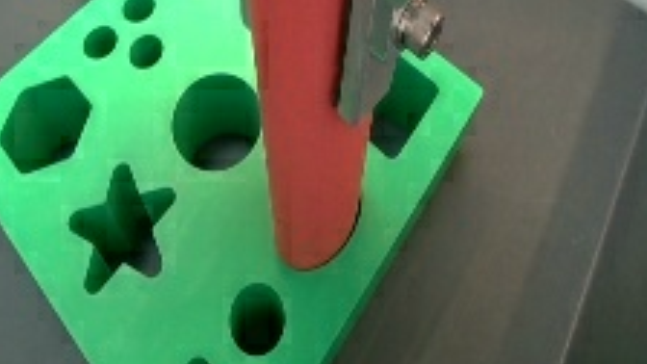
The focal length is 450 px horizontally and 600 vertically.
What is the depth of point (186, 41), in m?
0.290
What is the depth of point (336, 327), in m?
0.214
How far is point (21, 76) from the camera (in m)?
0.279
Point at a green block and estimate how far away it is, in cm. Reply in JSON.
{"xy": [96, 154], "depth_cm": 25.6}
